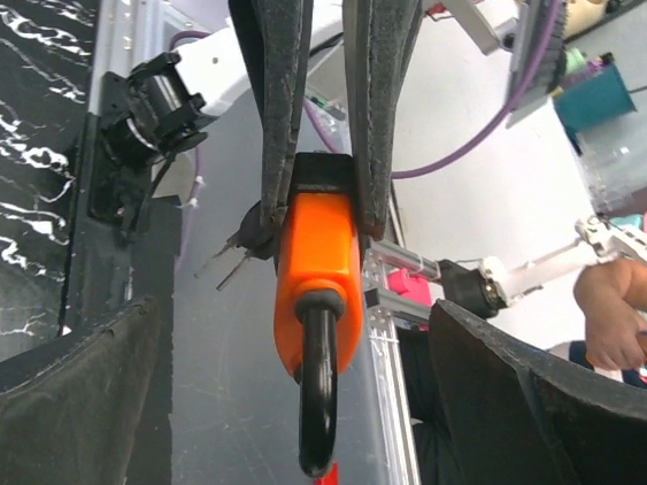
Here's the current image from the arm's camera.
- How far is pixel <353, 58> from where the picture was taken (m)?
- I'd estimate 0.105m.
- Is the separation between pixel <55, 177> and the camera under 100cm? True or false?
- True
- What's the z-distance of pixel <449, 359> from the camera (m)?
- It's roughly 0.127m from the lens.
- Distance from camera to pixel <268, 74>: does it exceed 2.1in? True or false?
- True
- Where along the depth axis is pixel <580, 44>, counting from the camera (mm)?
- The depth is 2691mm.
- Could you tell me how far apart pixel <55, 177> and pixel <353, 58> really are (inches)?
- Close to 18.8in.
